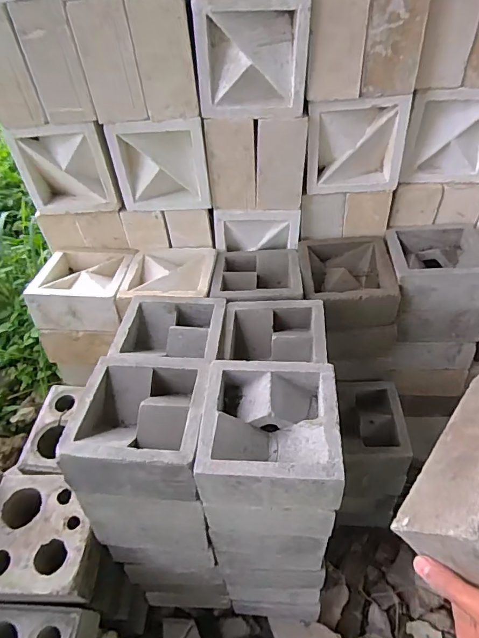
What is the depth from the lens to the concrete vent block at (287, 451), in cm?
66.2
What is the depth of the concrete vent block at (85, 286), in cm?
100.0
